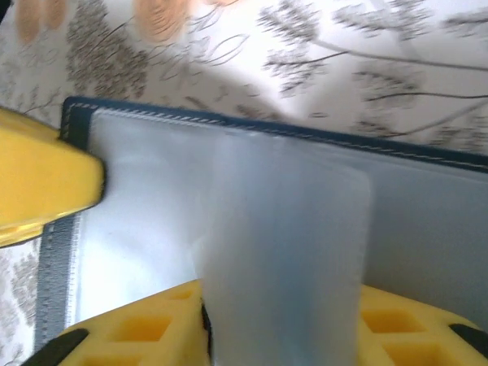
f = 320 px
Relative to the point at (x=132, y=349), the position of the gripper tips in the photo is higher.
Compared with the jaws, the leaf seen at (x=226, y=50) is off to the left.
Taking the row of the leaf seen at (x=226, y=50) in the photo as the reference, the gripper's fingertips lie below it.
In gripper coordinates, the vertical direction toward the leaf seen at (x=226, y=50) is up.
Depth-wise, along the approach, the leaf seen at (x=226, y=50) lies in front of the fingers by 6.3 centimetres.
